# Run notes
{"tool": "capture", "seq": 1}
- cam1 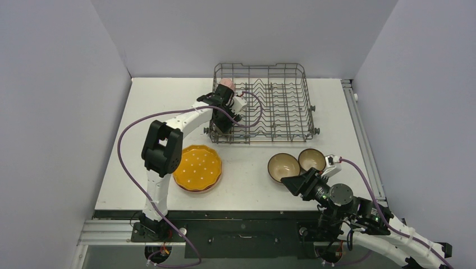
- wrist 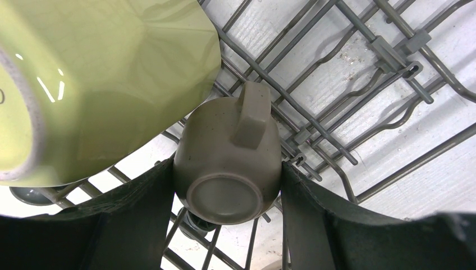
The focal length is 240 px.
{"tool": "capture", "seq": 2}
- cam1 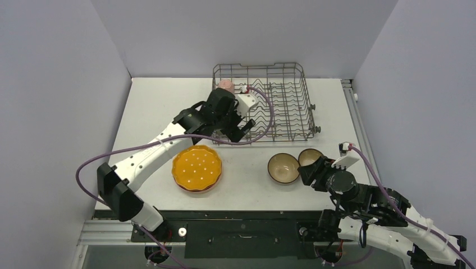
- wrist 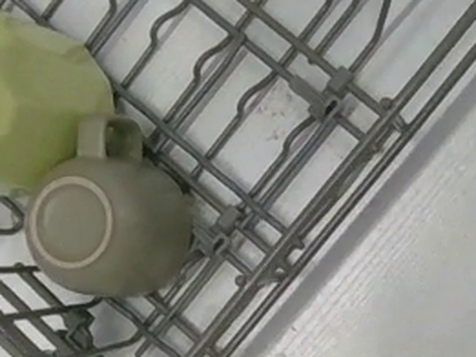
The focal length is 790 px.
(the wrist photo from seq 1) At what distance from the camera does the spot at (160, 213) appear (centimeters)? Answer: 10.6 cm
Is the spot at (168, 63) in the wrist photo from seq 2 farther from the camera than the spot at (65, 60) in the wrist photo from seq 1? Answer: yes
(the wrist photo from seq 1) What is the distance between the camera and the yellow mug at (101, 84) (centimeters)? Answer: 7.0 cm
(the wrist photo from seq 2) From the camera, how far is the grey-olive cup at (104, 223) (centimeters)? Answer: 34.1 cm
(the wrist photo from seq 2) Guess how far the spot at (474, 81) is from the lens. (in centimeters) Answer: 36.6 cm
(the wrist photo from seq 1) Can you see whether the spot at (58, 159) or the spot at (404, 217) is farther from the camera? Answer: the spot at (404, 217)
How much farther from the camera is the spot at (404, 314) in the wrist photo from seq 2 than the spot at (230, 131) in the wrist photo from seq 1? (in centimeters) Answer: 24.7 cm
